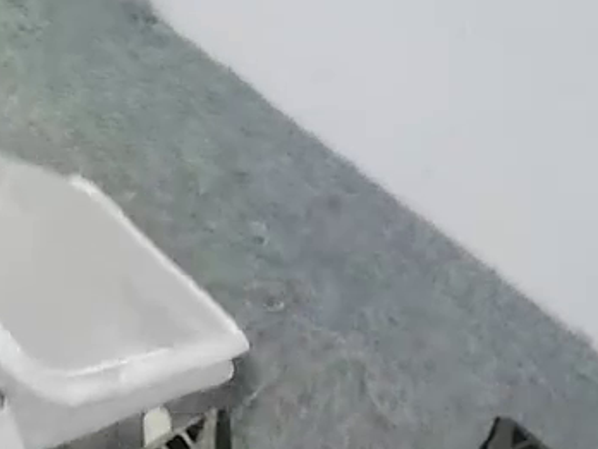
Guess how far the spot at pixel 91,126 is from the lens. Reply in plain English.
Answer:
Around 0.462 m.
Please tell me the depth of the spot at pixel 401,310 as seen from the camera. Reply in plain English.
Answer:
Roughly 0.443 m from the viewpoint.
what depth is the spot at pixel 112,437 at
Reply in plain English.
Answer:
Close to 0.301 m.
